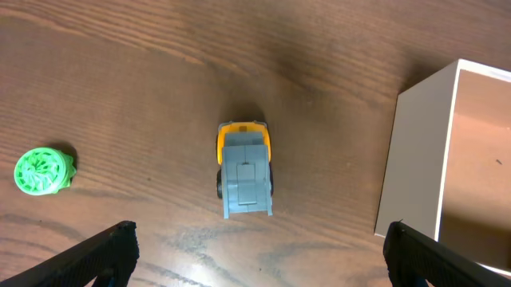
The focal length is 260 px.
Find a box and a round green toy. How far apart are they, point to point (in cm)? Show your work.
Box: pixel (444, 119), depth ≈ 24.2 cm
Round green toy: pixel (45, 171), depth ≈ 27.8 cm
Offset across the image ≈ 40.9 cm
Depth offset = 27.8 - 24.2 = 3.6 cm
Distance = √(offset across the image² + depth offset²) = √(40.9² + 3.6²) = 41.1 cm
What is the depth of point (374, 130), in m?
0.337
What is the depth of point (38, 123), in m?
0.312
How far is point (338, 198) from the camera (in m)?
0.320
